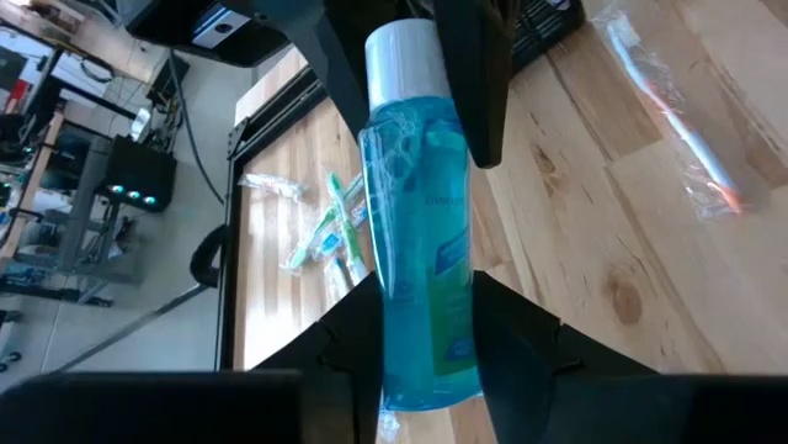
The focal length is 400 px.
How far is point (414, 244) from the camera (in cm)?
8.5
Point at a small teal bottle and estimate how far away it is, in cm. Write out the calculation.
Location: (411, 139)
Edges: (369, 219), (469, 209)
Apparent size = √((469 - 369)² + (219 - 209)²) = 100 px
True size ≈ 2.3 cm
Depth = focal length × true size / apparent size = 400 × 2.3 / 100 = 9.2 cm
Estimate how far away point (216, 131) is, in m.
3.033
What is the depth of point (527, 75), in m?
0.373
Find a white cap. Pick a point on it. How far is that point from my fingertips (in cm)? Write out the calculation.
Where the fingertips would meet: pixel (433, 295), depth ≈ 11.0 cm
White cap: pixel (406, 69), depth ≈ 9.4 cm
Ahead = object depth - fingertip depth = 9.4 - 11.0 = -1.6 cm
Right of the fingertips ≈ -0.8 cm
Down from the fingertips ≈ -5.6 cm
Distance = √(ahead² + right² + down²) = √((-1.6)² + (-0.8)² + (-5.6)²) = 5.9 cm
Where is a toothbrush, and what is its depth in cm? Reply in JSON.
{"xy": [622, 32], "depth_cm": 32.6}
